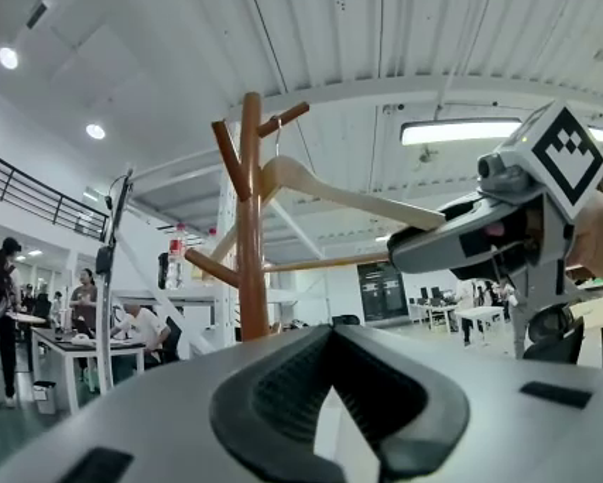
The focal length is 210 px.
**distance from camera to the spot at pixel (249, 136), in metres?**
~0.315 metres

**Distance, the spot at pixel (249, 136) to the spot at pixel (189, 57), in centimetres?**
~141.4 centimetres

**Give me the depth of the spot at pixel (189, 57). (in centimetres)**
~104.4 centimetres

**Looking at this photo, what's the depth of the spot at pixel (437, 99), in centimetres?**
~122.4 centimetres

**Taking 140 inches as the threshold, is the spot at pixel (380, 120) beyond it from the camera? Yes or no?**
No

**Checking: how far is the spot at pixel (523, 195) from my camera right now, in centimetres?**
~10.0 centimetres

